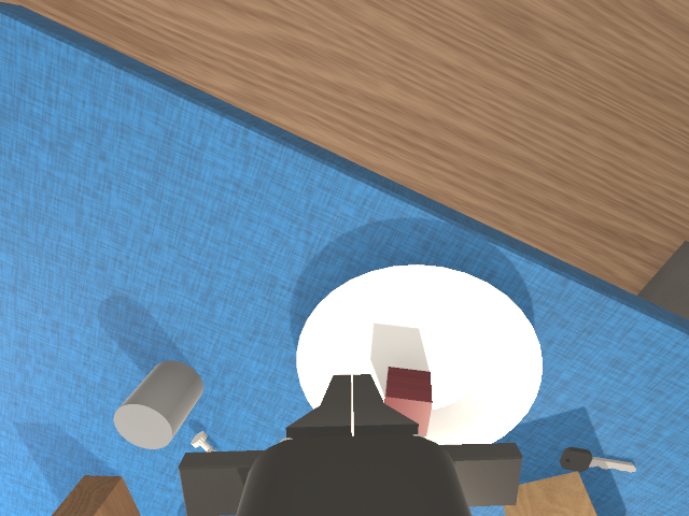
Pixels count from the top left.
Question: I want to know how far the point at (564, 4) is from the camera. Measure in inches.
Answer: approximately 28.1 in

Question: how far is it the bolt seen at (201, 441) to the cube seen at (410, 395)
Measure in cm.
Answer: approximately 18.0 cm

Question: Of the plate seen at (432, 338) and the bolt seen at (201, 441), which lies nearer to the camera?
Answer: the plate

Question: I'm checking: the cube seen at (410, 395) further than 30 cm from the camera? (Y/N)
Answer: N

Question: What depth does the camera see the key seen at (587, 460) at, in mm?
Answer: approximately 283 mm

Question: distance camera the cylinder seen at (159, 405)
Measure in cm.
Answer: approximately 27.0 cm

